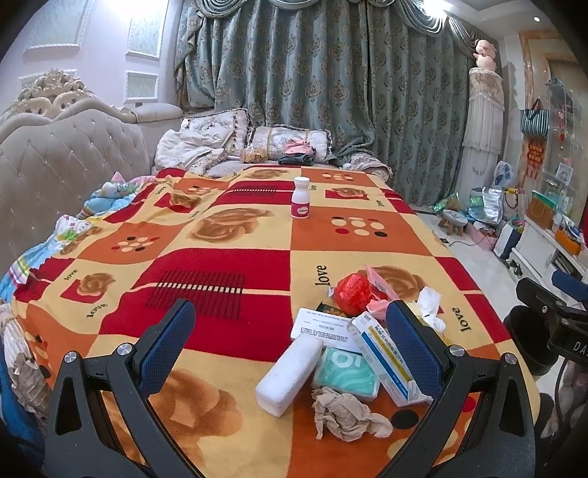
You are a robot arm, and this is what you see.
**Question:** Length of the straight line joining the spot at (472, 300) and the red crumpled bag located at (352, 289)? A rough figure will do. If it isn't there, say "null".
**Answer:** approx. 28cm

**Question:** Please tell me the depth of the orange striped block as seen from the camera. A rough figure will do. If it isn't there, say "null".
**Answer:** null

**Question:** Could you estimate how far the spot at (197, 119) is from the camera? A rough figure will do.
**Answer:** approx. 179cm

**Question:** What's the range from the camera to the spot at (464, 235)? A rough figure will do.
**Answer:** approx. 166cm

